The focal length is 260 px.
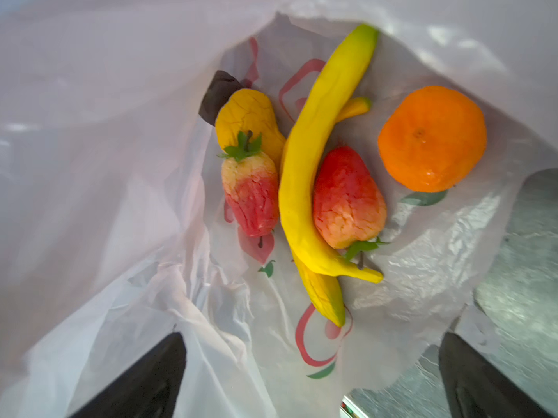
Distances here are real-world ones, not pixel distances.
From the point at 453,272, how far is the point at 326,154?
0.131 m

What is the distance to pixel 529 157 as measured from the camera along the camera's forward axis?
129 millimetres

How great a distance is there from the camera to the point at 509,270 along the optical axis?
14.5 cm

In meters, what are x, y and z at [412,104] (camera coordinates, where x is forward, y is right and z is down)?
(0.140, 0.077, -0.056)

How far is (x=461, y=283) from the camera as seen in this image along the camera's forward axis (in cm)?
16.6

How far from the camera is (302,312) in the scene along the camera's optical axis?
0.283 meters

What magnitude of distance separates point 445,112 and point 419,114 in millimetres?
13

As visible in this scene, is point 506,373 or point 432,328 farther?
point 432,328

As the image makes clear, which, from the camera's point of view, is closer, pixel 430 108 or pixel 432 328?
pixel 430 108

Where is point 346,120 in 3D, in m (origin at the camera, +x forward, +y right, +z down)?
(0.213, 0.058, -0.070)

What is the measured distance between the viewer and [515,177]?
0.444ft

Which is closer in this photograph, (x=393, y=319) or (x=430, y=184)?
(x=430, y=184)

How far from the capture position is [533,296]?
0.452 feet

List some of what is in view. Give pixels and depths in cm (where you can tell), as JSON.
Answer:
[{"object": "bag", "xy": [54, 155]}, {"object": "pear", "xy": [248, 111], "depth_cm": 24.1}, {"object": "dark fruit", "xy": [218, 95]}, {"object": "tangerine", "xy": [433, 138], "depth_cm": 13.5}]

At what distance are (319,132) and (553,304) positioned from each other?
170mm

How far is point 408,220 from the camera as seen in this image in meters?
0.187

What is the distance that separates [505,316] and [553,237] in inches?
2.12

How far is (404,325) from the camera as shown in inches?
7.98
